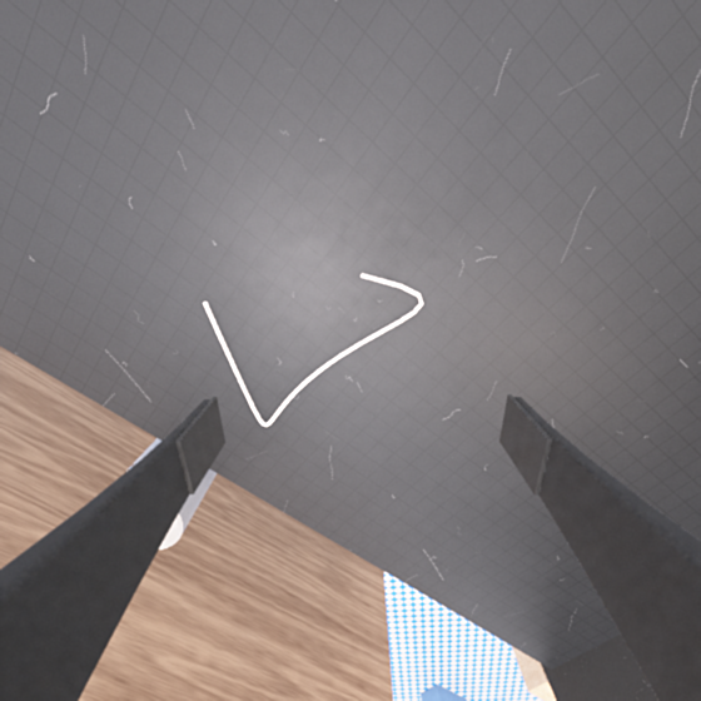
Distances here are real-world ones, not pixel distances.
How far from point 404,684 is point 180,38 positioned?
2666 mm

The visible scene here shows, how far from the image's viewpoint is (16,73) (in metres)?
0.213

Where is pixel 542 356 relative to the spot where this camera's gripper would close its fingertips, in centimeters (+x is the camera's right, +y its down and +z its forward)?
(16.4, -1.7, 17.6)

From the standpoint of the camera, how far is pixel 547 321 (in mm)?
266

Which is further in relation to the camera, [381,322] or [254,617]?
[254,617]

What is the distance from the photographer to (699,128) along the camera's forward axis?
215mm

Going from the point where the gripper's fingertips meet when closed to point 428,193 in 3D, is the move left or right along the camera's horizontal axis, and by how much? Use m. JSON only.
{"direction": "right", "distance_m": 0.054}

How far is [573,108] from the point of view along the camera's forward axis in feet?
0.697

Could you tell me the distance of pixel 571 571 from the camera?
37.5 cm

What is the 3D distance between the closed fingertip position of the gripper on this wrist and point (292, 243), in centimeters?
18.7

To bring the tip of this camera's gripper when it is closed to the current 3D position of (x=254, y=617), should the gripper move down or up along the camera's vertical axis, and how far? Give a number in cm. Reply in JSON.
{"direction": "down", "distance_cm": 45.8}

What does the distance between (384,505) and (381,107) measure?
35.5 cm

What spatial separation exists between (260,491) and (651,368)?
0.388m

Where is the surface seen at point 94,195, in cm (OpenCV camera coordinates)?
(-19.2, -11.6, 23.9)

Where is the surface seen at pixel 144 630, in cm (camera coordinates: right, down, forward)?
(-30.2, 41.0, 46.8)

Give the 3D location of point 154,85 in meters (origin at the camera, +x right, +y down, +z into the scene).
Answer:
(-0.131, -0.177, 0.213)

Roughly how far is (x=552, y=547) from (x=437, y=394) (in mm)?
245

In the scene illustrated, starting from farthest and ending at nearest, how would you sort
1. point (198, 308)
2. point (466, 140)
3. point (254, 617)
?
point (254, 617) > point (198, 308) > point (466, 140)

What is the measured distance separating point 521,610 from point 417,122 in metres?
0.545

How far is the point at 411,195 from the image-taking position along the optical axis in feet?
0.768

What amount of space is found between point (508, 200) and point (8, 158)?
1.198 feet

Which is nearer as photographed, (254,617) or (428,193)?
(428,193)

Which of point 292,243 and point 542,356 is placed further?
point 542,356

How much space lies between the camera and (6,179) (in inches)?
9.30

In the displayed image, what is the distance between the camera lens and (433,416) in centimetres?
30.2

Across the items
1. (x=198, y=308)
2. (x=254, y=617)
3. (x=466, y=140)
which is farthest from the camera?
(x=254, y=617)

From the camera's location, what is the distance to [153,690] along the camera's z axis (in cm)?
43.0
